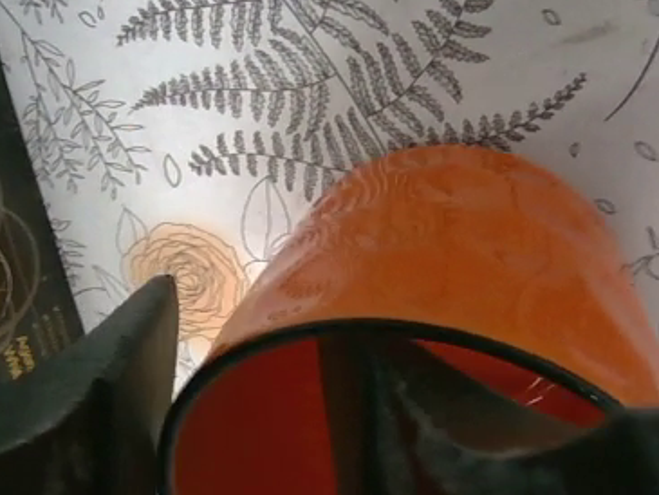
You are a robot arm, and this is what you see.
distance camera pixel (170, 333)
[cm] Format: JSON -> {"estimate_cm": 13.7}
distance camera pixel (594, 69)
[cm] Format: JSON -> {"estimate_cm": 15.9}
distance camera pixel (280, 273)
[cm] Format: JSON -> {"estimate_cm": 13.4}
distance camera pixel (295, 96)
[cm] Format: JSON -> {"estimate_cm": 17.6}
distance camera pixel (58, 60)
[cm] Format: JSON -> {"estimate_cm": 18.5}
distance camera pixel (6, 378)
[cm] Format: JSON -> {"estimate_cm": 19.7}
